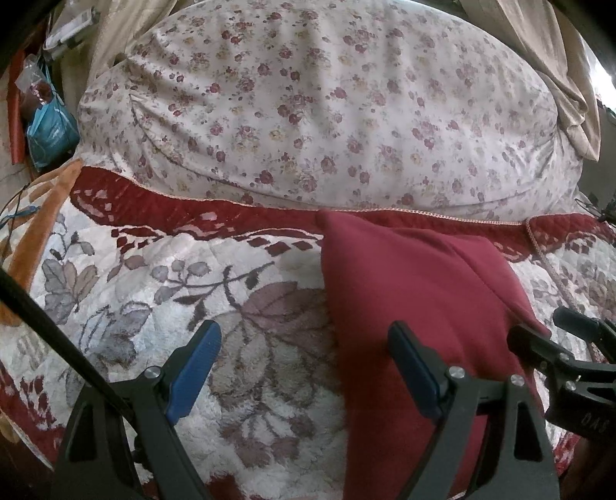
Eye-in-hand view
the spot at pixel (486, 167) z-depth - 37.6 cm
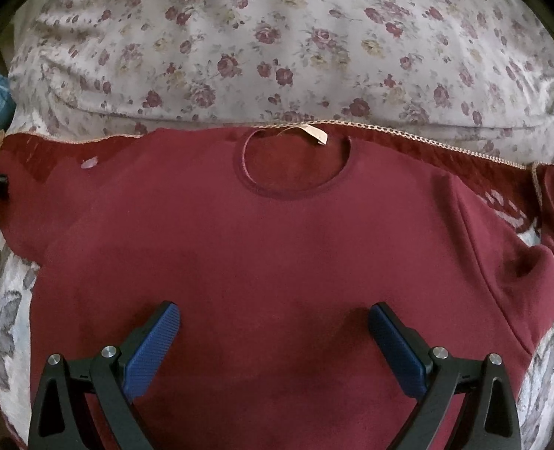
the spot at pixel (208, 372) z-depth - 9.2 cm
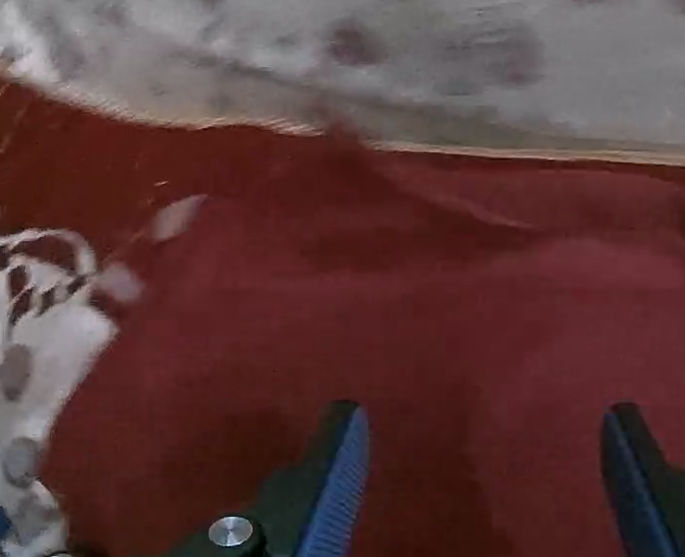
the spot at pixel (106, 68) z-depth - 39.7 cm
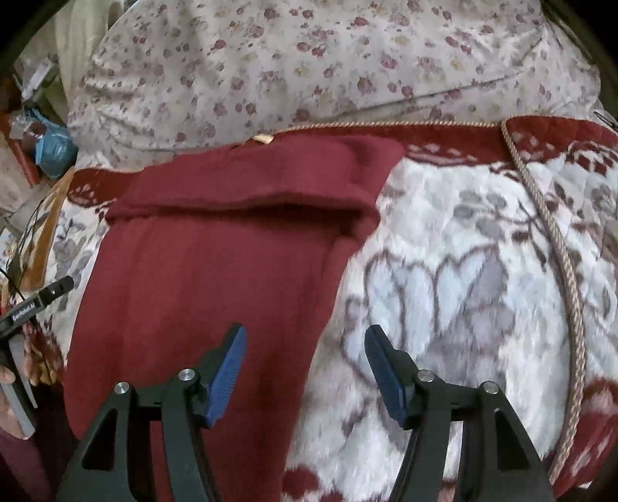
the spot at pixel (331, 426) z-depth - 11.6 cm
